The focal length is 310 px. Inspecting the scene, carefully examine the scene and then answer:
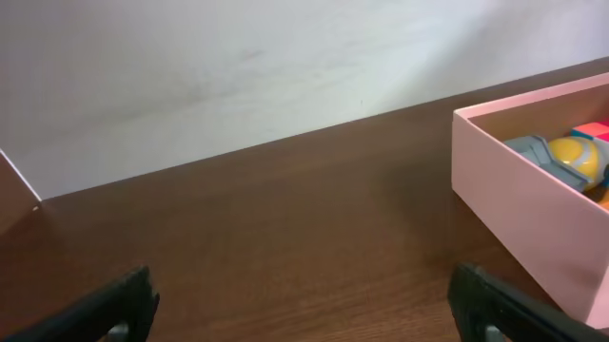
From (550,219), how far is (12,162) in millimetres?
844

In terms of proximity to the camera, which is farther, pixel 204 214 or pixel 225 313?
pixel 204 214

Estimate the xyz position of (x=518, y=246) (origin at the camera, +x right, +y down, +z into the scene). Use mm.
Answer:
(183, 64, 264)

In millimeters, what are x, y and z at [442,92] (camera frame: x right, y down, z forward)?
(270, -156, 605)

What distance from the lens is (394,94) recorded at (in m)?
0.599

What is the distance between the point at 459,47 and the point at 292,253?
1.612ft

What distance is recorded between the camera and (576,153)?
0.294 m

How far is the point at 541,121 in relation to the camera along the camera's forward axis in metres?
0.329

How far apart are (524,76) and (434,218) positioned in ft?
1.508

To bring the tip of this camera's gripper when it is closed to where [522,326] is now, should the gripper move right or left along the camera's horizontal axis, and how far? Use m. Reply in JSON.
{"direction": "right", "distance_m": 0.047}

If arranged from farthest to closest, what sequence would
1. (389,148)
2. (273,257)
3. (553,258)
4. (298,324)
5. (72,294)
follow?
(389,148)
(72,294)
(273,257)
(298,324)
(553,258)

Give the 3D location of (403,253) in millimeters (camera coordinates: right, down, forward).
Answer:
(98, 81, 308)

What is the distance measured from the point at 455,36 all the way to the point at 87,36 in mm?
638

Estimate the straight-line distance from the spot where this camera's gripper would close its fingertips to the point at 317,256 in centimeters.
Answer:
24.4

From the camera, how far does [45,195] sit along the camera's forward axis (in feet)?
2.101

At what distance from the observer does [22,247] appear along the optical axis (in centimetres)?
49.5

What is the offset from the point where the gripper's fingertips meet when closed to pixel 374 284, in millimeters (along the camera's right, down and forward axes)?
(64, 71, 190)

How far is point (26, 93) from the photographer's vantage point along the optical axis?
543 mm

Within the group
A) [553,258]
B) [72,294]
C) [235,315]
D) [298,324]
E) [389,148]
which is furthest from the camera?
[389,148]

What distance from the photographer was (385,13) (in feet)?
1.739

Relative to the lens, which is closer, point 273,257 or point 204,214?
point 273,257

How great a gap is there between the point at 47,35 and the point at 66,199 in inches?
12.20

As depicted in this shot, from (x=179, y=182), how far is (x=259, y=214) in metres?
0.223

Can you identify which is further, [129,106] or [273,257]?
[129,106]

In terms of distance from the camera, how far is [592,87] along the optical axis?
1.032 ft

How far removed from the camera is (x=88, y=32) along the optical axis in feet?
1.662

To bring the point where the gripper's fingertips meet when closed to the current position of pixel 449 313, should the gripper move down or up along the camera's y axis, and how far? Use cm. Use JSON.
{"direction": "down", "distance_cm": 8.0}
